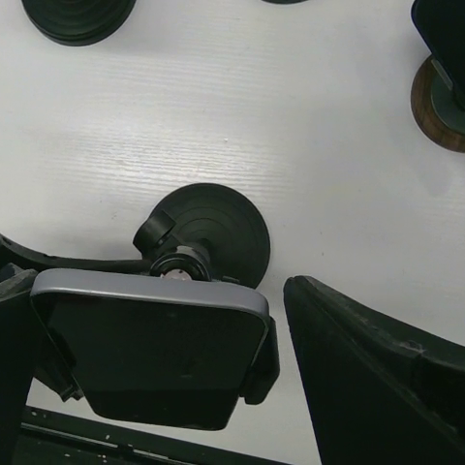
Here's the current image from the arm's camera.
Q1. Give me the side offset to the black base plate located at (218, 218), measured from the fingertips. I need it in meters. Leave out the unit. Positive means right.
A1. 0.040

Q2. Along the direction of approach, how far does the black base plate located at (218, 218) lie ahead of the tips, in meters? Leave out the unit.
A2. 0.157

